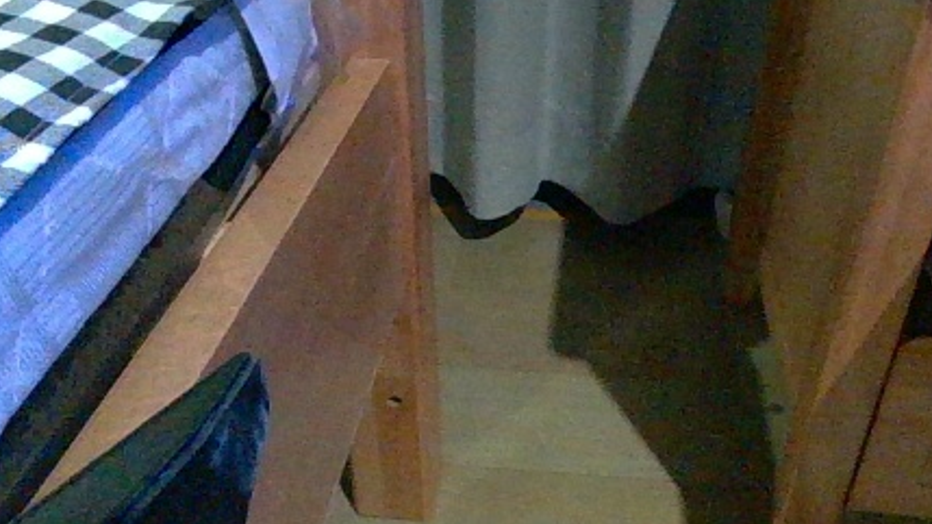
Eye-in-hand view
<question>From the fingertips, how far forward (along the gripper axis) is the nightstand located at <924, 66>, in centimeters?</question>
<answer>30.6cm</answer>
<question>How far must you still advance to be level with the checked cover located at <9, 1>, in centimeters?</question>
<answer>18.7cm</answer>
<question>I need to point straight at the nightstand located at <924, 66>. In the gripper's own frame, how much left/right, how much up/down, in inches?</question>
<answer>right 6.9in and down 2.9in</answer>
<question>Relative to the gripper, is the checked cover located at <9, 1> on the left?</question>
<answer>yes</answer>
